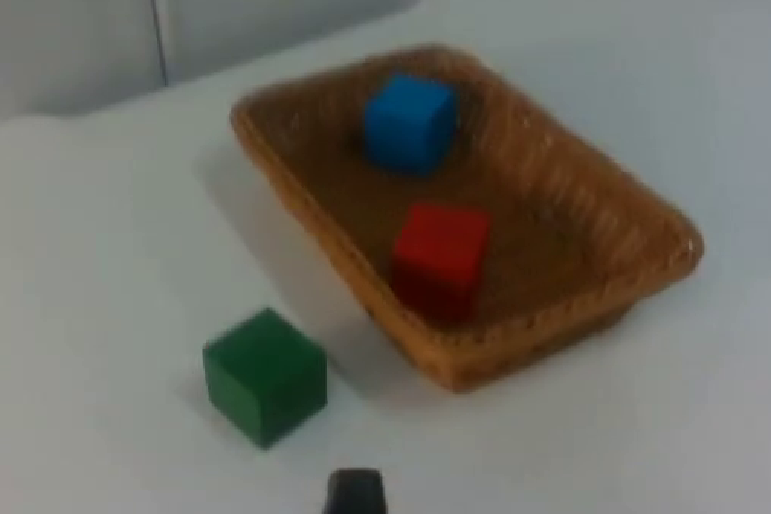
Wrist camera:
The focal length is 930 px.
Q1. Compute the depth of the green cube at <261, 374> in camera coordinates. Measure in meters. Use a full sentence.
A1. The green cube at <261, 374> is at a depth of 0.497 meters.

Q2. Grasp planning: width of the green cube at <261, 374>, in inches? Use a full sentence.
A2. To fit around the green cube at <261, 374>, the fingers should spread 2.7 inches.

